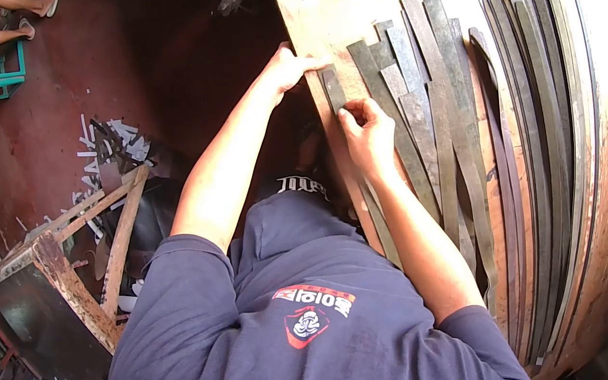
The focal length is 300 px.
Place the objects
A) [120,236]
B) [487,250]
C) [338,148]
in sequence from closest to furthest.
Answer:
[338,148] → [487,250] → [120,236]

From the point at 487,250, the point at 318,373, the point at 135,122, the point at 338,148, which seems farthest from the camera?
the point at 135,122

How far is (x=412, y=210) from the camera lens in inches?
15.63

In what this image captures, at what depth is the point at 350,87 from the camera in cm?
46.0

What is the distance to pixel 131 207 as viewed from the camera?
112.7cm

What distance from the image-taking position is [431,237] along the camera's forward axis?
380 millimetres

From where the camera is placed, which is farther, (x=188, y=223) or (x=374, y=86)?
(x=374, y=86)

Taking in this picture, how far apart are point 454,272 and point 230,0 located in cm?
109.8

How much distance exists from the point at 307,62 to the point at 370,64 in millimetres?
103

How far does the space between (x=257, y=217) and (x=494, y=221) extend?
1.657 ft

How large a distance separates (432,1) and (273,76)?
0.961 feet

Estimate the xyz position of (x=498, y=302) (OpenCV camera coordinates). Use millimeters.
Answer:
(535, 333, 662)

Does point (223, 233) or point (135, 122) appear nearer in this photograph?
point (223, 233)

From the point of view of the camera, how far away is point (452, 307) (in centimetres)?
34.9

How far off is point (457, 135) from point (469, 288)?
271mm

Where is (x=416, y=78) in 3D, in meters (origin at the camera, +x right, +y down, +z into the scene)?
(0.182, -0.186, 0.439)

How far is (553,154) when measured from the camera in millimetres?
460

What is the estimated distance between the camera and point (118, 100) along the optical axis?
4.268ft

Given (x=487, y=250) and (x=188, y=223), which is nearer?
(x=188, y=223)

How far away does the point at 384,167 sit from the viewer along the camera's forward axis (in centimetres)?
41.6

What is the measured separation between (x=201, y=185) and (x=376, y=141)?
0.25m

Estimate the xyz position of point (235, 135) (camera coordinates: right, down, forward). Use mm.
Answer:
(-95, -73, 393)

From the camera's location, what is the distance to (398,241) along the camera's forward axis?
412 mm
